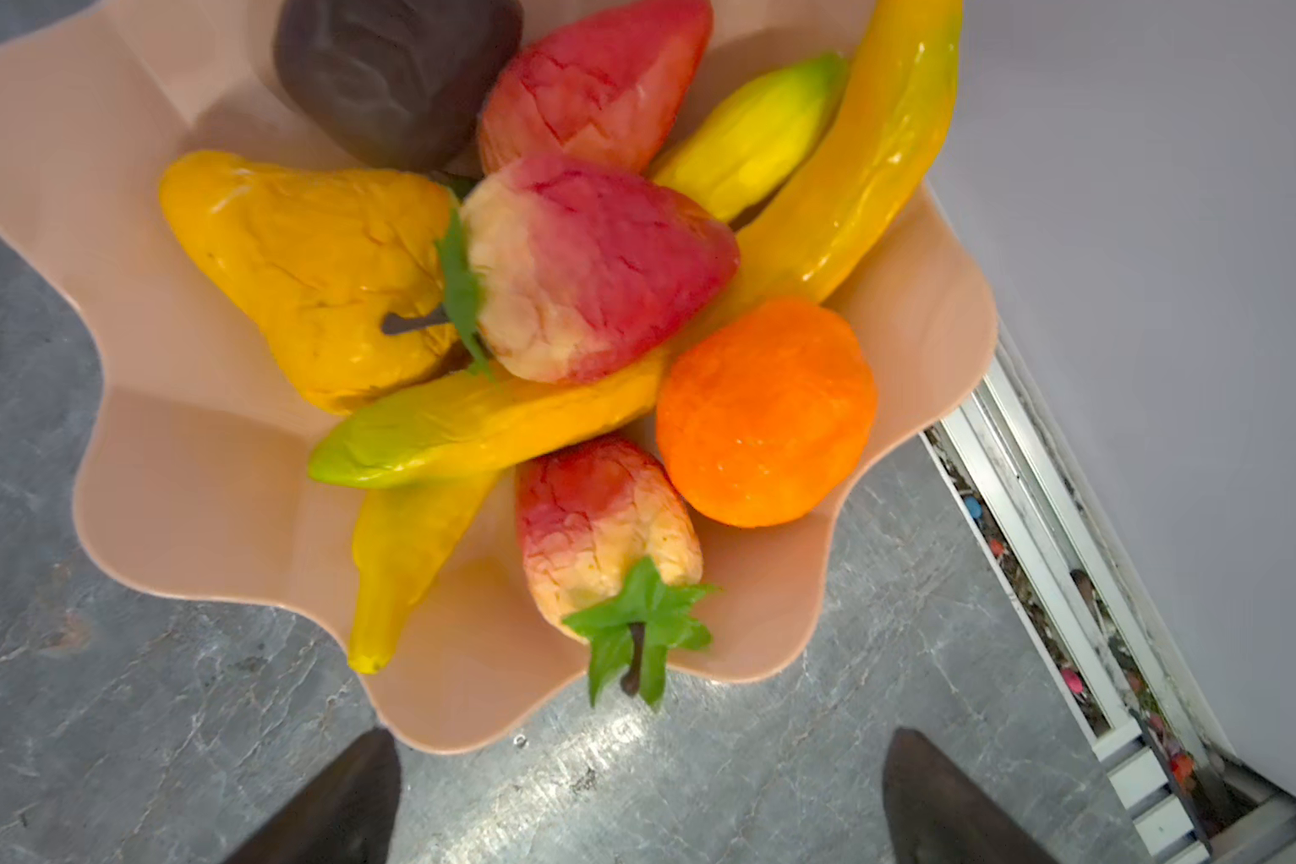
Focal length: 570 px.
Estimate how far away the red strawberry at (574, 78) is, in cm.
15.2
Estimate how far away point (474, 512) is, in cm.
17.6
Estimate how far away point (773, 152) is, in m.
0.160
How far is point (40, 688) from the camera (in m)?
0.218
